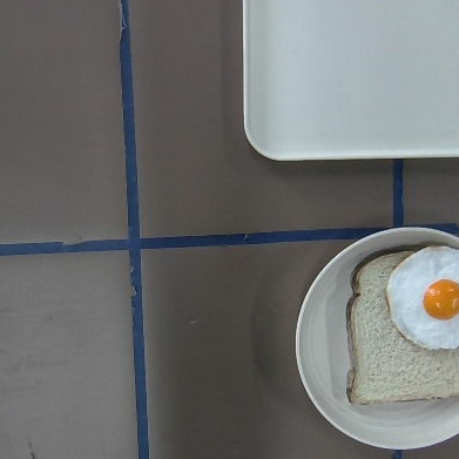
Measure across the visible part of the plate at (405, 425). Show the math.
Actual span: about 19.9 cm
Opposite edges: (406, 228), (406, 449)
Span in the image = 449 - 228 = 221 px
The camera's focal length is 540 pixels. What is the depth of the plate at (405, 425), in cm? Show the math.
Distance = focal length * actual span / span in the image = 540 * 19.9 / 221 = 48.6 cm
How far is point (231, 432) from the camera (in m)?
0.511
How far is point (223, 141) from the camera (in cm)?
48.4
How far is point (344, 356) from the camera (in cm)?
50.0
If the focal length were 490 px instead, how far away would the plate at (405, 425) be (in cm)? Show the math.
Distance = focal length * actual span / span in the image = 490 * 19.9 / 221 = 44.1 cm
